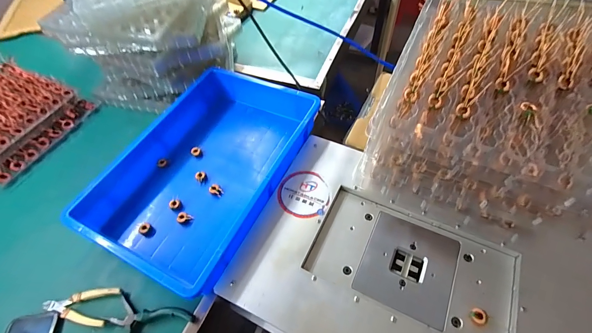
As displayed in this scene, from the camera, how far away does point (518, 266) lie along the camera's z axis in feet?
1.52

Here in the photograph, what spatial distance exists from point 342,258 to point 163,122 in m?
0.45

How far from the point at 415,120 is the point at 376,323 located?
0.29 m

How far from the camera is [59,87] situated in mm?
750

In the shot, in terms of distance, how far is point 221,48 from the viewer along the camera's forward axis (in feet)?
2.35

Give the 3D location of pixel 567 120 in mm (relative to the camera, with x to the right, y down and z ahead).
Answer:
(360, -61, 401)

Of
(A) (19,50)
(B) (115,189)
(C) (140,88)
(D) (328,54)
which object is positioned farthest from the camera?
(A) (19,50)

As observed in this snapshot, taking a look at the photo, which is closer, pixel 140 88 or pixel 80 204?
pixel 80 204

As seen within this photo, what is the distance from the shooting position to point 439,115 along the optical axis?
1.393 ft

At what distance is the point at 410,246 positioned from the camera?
501 mm

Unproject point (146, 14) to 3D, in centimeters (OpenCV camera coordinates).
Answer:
(-30.2, -30.7, 61.4)

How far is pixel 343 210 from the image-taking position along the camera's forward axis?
543mm

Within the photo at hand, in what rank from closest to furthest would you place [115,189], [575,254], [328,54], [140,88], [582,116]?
[582,116] → [575,254] → [115,189] → [140,88] → [328,54]

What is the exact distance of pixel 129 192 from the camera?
1.963 feet

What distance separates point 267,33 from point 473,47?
63.8 cm

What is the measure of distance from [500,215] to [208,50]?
676 millimetres

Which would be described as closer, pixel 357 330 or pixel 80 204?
pixel 357 330

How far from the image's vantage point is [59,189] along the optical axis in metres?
0.72

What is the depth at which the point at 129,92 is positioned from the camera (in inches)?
29.51

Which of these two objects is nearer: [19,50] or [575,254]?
[575,254]

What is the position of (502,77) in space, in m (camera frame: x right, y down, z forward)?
(0.293, -0.126, 0.428)

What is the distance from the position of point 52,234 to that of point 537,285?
0.94m

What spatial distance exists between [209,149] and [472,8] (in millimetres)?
552
